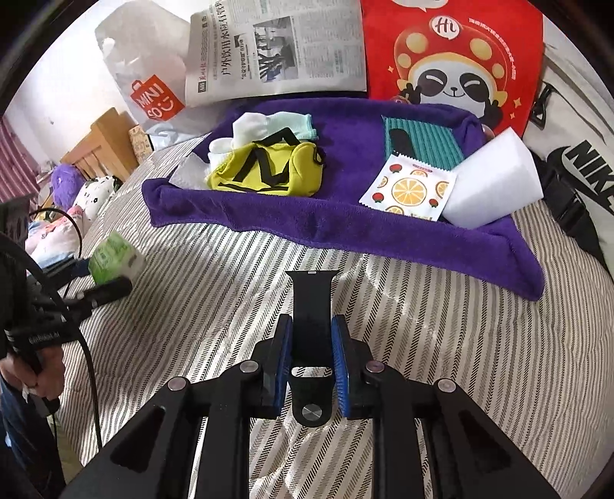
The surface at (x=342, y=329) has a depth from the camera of 10.6 centimeters.
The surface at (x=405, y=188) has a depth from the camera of 17.3 centimeters.
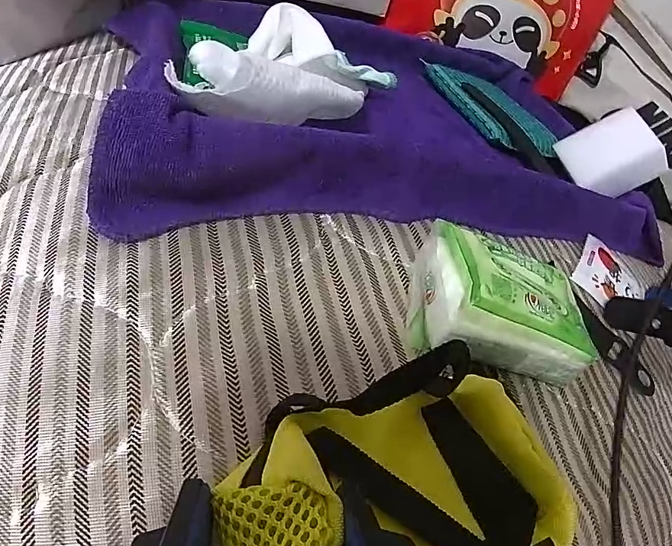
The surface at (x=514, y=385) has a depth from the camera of 18.0 centimeters.
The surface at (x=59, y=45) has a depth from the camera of 28.3 centimeters.
